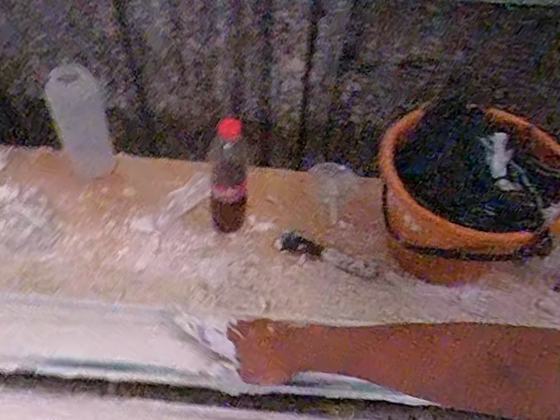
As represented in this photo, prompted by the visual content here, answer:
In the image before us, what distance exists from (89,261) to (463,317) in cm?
61.5

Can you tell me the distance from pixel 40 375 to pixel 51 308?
9.7 cm

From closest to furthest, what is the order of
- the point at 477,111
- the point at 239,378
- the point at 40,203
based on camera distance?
the point at 239,378, the point at 477,111, the point at 40,203

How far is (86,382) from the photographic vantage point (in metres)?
0.663

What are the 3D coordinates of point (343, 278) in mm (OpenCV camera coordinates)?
(105, 113, 844)

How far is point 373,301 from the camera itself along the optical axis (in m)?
0.825

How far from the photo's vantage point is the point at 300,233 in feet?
2.928

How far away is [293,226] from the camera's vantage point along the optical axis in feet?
2.950

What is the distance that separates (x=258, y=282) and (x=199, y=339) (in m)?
0.179

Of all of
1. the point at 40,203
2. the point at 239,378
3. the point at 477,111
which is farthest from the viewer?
the point at 40,203

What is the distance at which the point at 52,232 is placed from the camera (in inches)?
33.05

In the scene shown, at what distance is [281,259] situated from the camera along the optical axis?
2.831 feet

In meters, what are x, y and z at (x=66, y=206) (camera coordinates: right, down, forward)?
(-0.386, -0.007, 0.892)

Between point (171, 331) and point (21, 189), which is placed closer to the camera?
point (171, 331)

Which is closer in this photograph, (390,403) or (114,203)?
(390,403)

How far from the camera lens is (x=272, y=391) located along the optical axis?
0.651 meters

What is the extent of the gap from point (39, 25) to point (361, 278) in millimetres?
935

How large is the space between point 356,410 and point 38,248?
563mm

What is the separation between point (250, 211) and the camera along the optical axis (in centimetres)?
89.6

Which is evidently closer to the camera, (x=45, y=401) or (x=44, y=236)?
(x=45, y=401)

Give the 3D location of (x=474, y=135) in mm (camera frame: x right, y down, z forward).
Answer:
(312, -120, 827)

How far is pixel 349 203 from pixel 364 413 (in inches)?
15.37

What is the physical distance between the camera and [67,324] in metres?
0.703
